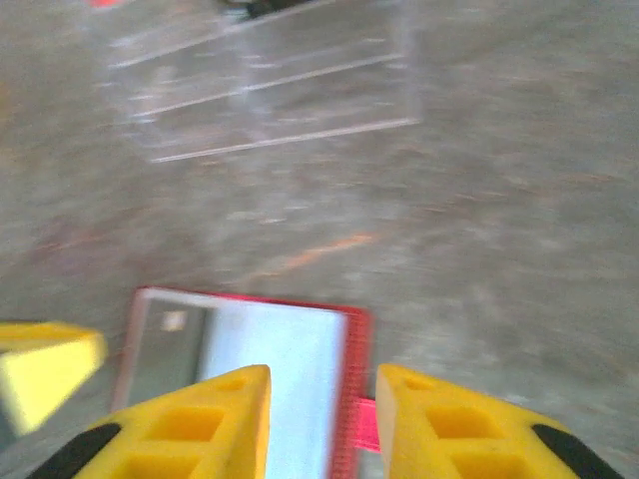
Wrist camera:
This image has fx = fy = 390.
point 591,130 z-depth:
17.3cm.
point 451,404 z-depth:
7.1cm.
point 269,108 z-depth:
25.7cm.
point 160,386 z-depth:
22.6cm.
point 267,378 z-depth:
8.4cm.
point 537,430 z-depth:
6.2cm.
